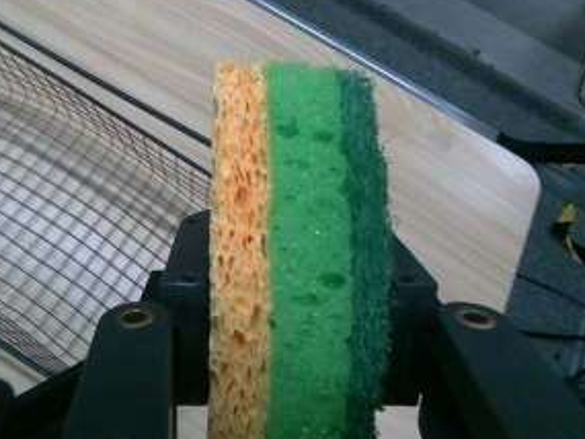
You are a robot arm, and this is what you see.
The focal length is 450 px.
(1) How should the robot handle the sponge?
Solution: Hold it with a gentle, steady squeeze, since it is soft and can be compressed.
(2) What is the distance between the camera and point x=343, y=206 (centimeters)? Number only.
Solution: 6.9
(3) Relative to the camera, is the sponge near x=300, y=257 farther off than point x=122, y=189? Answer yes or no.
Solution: No
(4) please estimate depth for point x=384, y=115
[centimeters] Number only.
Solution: 42.3
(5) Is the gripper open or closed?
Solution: The gripper is closed around an object, with its jaws held apart by it.
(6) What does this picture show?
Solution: A black gripper holds a layered orange and green sponge above a light wood-look table, with a wire mesh basket on the left.
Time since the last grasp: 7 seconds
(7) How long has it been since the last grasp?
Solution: It has been 7 seconds since the last grasp.
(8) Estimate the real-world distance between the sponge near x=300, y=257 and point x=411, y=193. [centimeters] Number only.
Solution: 34.8
